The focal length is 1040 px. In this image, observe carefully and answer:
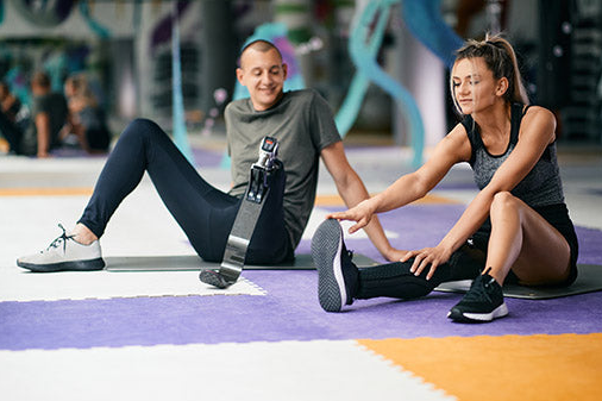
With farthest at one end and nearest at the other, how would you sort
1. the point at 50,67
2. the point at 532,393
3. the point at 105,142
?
the point at 50,67
the point at 105,142
the point at 532,393

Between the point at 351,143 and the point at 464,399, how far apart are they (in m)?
16.4

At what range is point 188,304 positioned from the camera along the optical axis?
159 inches

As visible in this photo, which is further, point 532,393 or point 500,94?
point 500,94

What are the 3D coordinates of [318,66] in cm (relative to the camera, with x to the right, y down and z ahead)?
(49, -380, 2944)

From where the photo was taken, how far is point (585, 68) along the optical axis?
1764 centimetres

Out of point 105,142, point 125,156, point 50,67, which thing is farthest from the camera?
point 50,67

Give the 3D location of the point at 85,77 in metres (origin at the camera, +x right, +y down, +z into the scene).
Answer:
(-3.01, -1.71, 14.57)

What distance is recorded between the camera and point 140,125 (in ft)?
15.4

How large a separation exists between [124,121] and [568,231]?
26186mm

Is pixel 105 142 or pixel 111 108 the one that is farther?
pixel 111 108

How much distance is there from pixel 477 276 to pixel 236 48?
75.9 feet

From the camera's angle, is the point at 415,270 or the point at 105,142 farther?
the point at 105,142

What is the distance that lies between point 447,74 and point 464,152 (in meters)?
14.2

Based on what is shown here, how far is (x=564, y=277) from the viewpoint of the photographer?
4175mm

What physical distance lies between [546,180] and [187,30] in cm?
2428

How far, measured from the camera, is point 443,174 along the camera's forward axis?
406 cm

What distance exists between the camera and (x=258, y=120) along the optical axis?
486 centimetres

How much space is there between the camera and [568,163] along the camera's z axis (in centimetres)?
1224

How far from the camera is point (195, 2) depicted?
1049 inches

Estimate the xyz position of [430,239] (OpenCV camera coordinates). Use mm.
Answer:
(761, 231, 6121)

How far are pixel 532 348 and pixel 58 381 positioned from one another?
146 cm

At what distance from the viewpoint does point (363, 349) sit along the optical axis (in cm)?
328
